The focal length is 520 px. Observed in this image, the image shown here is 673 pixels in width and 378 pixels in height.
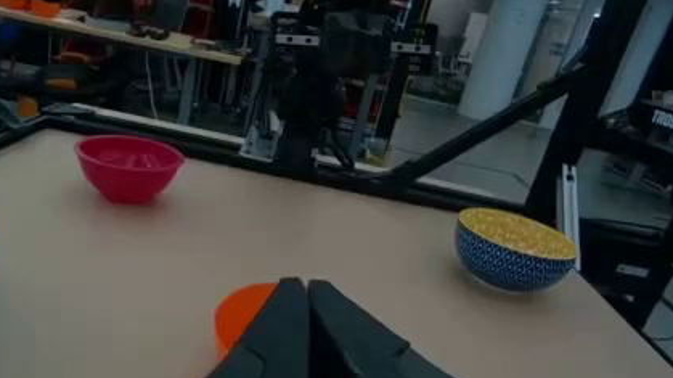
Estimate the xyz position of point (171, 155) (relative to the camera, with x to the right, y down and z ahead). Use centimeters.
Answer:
(-19.9, -4.0, 60.7)

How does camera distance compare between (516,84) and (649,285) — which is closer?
(649,285)

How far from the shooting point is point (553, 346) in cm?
49.7

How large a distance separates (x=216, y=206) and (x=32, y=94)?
8.738 feet

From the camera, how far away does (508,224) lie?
0.621 metres

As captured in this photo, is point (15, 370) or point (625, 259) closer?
point (15, 370)

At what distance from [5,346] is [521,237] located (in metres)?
0.508

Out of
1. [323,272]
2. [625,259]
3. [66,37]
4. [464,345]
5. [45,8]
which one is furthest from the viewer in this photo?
[66,37]

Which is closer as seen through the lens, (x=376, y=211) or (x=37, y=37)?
(x=376, y=211)

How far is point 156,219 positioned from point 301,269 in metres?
0.165

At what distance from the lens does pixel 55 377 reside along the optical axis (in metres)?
0.295

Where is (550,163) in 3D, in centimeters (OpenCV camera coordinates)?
(31.9, -3.7, 83.5)

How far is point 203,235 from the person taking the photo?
0.532 meters

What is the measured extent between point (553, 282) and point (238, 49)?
2926mm

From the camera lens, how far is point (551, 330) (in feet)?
1.733

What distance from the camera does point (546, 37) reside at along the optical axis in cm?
527.3

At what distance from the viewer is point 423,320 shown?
47.9cm

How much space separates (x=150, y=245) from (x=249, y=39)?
2.844 meters

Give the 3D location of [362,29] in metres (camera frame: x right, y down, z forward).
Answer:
(0.024, -0.162, 0.549)

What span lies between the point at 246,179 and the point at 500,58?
4895mm

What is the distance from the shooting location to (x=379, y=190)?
803 millimetres

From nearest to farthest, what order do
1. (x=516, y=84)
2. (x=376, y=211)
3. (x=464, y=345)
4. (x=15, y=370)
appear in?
(x=15, y=370), (x=464, y=345), (x=376, y=211), (x=516, y=84)

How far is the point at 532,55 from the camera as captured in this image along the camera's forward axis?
5.322 m
